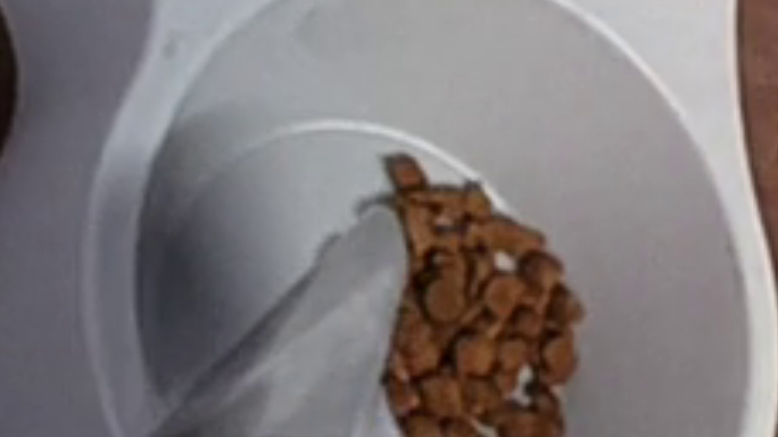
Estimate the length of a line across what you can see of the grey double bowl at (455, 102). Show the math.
Actual size ≈ 14.2 cm
Edge pixels: (15, 102), (738, 102)
Size in the image = 738 − 15 = 723 px
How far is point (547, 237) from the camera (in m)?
0.25
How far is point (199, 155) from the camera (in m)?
0.22
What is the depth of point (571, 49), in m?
0.22
